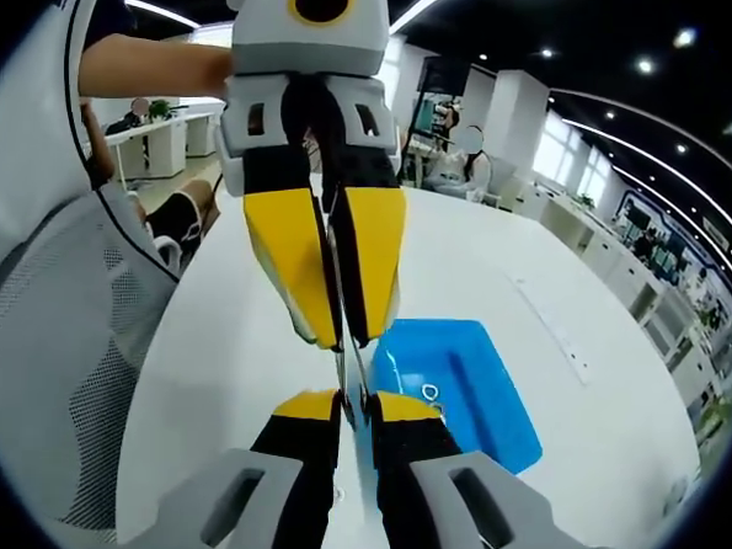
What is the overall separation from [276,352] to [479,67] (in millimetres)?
5040

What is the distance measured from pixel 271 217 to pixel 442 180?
2338mm

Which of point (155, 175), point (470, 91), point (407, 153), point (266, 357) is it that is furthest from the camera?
point (470, 91)

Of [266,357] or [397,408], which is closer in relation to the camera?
[397,408]

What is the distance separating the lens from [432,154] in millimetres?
2117

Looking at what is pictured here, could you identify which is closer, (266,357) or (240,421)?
(240,421)

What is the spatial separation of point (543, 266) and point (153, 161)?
381.7 cm

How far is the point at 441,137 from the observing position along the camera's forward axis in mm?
1732

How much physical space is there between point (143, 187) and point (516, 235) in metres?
3.46

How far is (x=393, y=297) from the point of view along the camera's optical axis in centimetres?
8.2

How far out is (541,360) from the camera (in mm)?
310

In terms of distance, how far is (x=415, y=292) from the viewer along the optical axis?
0.38 metres

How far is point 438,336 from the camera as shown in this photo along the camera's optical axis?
0.882 feet

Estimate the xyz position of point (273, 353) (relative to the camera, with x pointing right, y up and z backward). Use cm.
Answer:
(-9.2, -8.0, -24.2)

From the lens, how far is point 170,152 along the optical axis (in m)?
2.23

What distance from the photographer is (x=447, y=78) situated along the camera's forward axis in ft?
4.66

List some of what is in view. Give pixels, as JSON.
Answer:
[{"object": "mesh chair", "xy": [100, 380]}]

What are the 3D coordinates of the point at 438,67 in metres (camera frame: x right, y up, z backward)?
(0.550, 1.537, -1.425)
